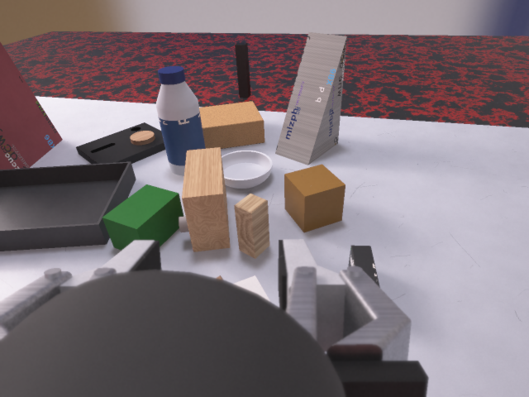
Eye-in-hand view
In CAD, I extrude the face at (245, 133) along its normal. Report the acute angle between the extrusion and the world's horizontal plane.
around 0 deg
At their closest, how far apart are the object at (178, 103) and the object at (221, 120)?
around 1.2cm
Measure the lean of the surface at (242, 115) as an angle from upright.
around 90 deg
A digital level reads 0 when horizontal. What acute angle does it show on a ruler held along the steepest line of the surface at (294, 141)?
around 62 deg
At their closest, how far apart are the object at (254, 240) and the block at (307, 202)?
around 4.0cm
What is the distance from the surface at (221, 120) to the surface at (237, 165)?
around 8.8cm
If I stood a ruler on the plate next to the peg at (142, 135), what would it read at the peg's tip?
around 0.7cm
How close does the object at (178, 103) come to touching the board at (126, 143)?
around 4.1cm
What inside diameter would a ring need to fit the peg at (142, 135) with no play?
around 3.5cm
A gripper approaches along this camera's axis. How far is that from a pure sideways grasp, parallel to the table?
around 35 deg
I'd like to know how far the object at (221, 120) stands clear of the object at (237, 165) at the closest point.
around 4.9cm
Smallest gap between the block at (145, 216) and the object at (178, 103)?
around 8.1cm
